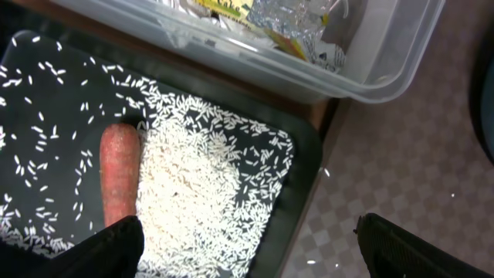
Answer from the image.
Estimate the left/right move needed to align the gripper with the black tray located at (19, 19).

Measured left/right from the fingertips, the black tray sits 18.0cm to the left.

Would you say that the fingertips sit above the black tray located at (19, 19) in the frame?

No.

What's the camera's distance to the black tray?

Along the camera's viewing axis, the black tray is 19.7cm out.

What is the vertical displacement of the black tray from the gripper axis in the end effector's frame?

In the wrist camera image, the vertical offset of the black tray from the gripper's pointing line is 7.1cm up.

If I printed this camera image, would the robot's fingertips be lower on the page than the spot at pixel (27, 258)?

No.

